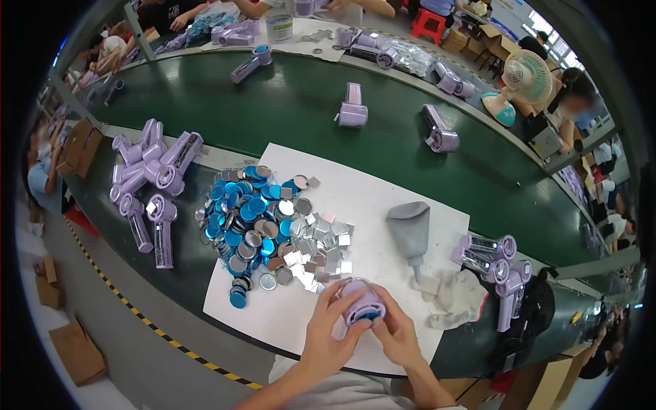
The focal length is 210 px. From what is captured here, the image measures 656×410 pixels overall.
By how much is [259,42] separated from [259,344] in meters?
0.91

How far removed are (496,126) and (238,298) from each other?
2.948ft

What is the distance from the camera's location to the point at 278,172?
0.39 meters

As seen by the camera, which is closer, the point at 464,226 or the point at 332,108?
the point at 464,226

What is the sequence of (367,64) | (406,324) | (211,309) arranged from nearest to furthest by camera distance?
(406,324)
(211,309)
(367,64)

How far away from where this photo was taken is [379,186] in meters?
0.41

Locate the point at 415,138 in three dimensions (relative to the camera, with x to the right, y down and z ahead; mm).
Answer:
(197, -188, 466)

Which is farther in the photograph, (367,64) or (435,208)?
(367,64)

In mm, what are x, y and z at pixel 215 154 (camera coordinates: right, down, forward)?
(-264, -131, 391)

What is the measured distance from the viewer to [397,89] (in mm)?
544

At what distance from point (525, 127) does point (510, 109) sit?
0.532ft

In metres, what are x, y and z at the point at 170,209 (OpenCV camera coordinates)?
(-0.342, -0.010, 0.335)

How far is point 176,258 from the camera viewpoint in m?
0.34

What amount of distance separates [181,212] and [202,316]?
22.2 cm

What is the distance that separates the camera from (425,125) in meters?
0.49

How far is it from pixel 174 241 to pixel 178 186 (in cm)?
11.9

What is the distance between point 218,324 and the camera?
31.4 cm

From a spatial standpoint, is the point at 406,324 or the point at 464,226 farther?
the point at 464,226

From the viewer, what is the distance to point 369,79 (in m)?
0.54

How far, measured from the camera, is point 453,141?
42.5 centimetres

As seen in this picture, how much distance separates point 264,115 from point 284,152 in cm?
81.0

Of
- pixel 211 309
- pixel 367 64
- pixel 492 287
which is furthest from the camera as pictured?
pixel 367 64

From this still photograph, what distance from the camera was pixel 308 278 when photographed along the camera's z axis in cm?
35.3
